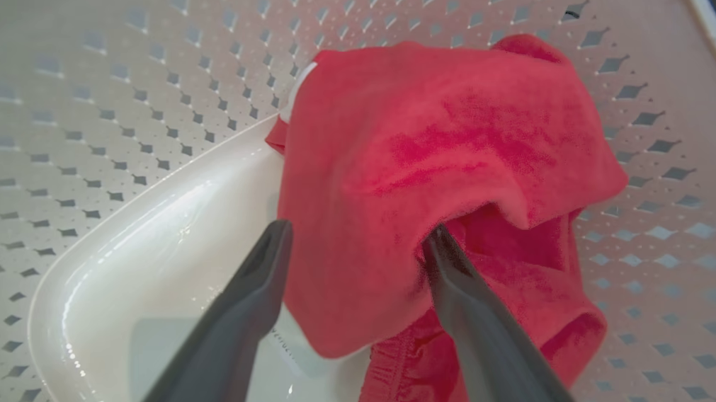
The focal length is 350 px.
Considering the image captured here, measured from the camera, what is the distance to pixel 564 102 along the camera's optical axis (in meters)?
0.112

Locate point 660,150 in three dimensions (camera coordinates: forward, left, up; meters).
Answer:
(0.129, -0.118, 0.020)

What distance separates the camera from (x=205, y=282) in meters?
0.186

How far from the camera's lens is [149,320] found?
0.180 meters

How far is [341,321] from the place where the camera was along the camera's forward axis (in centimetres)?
11.0

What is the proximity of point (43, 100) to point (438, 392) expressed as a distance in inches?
6.60

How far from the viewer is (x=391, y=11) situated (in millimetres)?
146

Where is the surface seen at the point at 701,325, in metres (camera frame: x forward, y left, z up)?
(0.127, -0.137, -0.050)

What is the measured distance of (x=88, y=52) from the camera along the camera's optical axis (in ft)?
0.295

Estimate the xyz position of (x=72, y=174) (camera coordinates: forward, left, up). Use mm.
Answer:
(122, 100, 9)

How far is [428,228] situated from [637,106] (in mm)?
103

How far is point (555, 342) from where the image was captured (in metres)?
0.134

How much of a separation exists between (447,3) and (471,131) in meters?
0.068

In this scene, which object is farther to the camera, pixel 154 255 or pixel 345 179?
pixel 154 255

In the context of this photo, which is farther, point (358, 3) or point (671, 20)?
point (358, 3)

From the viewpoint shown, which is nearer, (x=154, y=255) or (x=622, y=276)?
(x=622, y=276)

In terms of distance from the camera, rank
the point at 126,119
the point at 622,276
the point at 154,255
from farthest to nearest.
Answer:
the point at 154,255, the point at 622,276, the point at 126,119

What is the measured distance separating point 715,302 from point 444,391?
0.112 meters

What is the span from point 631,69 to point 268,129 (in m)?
0.158

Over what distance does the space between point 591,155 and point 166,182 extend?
179 mm

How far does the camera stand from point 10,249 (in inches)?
4.79

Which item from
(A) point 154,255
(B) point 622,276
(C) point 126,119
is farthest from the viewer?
(A) point 154,255

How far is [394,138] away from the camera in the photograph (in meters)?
0.101
